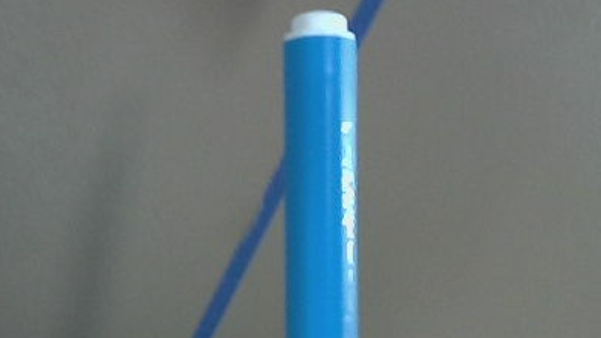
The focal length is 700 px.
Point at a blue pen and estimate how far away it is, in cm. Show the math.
Pixel: (318, 44)
Opposite edges: (287, 256), (357, 255)
Size in the image = sqrt((357 - 287)^2 + (256 - 255)^2) = 70 px
Real size: about 1.5 cm
Distance from the camera = focal length * real size / size in the image = 700 * 1.5 / 70 = 15.0 cm
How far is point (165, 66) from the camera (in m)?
0.283
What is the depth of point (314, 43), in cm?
14.7
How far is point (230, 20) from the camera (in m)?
0.284
